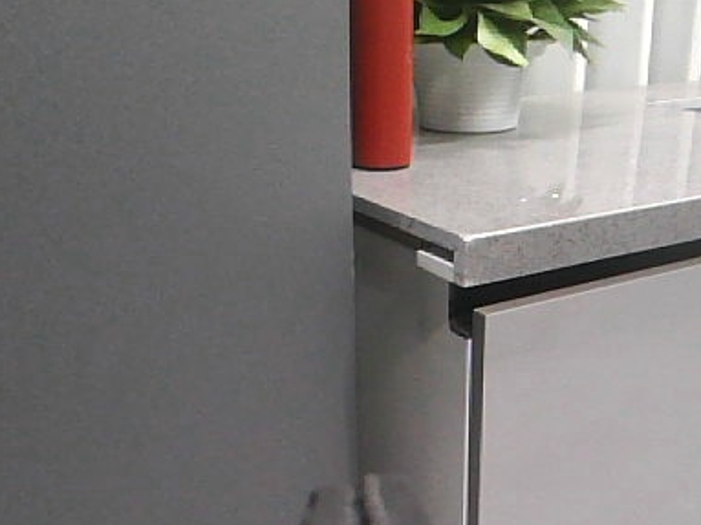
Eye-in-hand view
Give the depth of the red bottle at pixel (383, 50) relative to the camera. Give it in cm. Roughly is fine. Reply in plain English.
The red bottle at pixel (383, 50) appears at a camera distance of 93 centimetres.
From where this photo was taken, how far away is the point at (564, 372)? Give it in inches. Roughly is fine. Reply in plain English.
In camera coordinates, the point at (564, 372) has a depth of 34 inches.
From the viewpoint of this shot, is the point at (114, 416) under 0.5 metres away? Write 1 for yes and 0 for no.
0
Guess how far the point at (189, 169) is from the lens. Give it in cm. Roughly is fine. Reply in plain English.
Looking through the camera, the point at (189, 169) is about 65 centimetres away.
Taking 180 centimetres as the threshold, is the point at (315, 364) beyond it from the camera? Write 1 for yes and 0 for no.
0
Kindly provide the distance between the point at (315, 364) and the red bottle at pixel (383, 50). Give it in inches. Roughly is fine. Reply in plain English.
A straight line from the point at (315, 364) to the red bottle at pixel (383, 50) would be 14 inches long.
